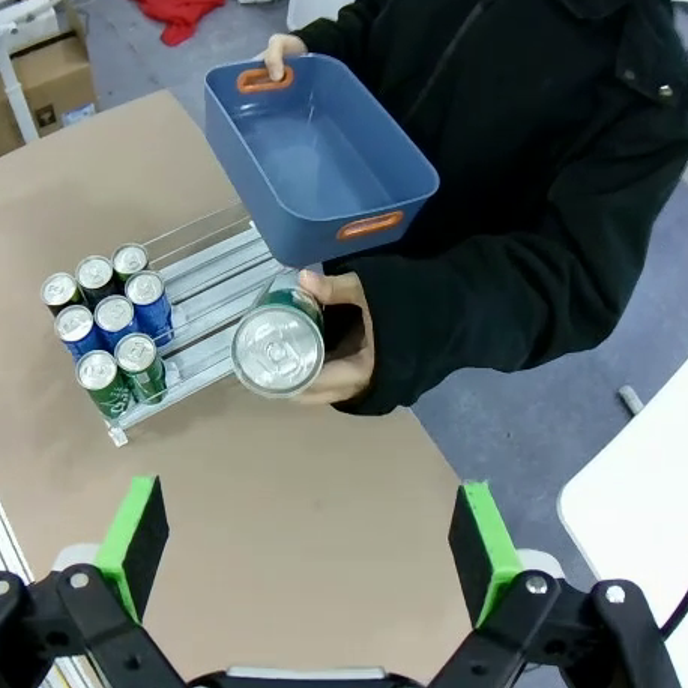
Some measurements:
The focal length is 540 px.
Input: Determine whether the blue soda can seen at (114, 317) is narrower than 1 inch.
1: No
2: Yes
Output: 1
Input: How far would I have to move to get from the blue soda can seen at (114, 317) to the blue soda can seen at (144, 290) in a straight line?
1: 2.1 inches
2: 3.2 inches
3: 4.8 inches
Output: 1
